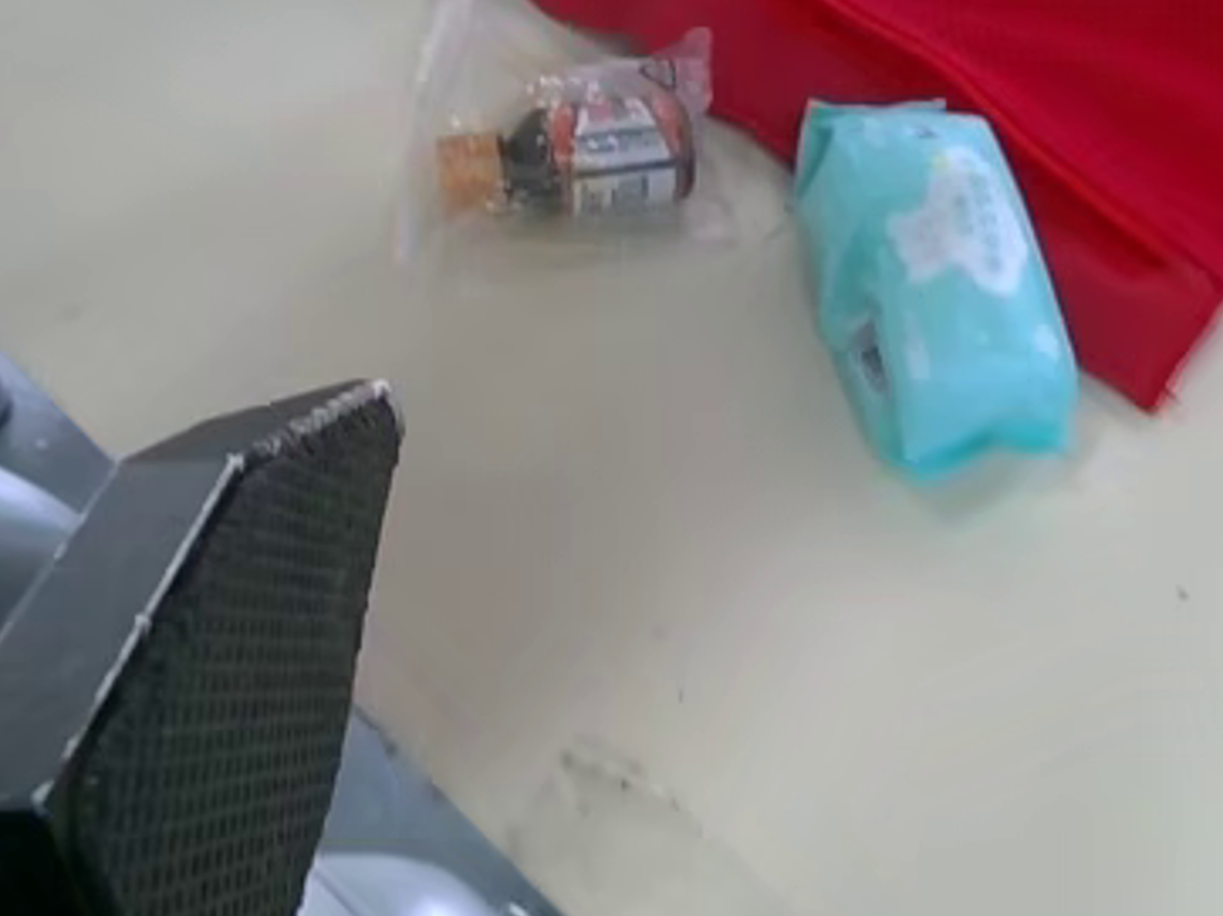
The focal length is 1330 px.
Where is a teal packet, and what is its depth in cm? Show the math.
Pixel: (940, 309)
Endpoints: (899, 109), (970, 456)
Span in the image = √((970 − 899)² + (456 − 109)²) = 354 px
Actual span ≈ 8.3 cm
Depth = focal length × actual span / span in the image = 1330 × 8.3 / 354 = 31.2 cm
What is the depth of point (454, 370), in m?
0.297
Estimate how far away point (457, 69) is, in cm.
34.7
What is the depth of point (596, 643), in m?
0.264
